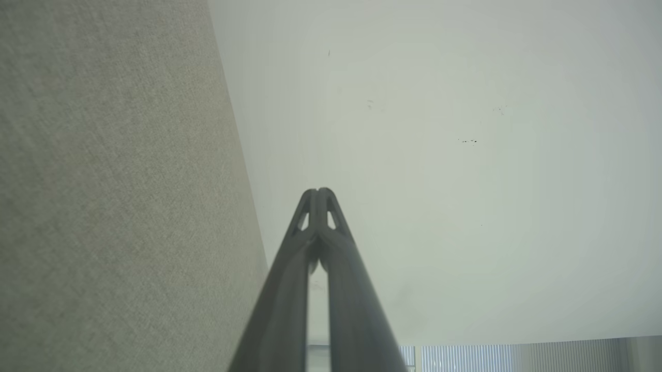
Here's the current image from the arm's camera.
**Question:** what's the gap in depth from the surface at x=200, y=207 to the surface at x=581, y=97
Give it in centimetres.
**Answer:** 29.3

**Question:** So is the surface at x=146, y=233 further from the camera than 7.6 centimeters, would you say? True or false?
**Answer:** True.

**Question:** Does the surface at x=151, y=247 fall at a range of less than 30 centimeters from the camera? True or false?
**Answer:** True.

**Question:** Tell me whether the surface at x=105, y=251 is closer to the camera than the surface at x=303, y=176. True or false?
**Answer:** True.

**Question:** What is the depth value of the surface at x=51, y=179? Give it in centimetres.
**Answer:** 11.9

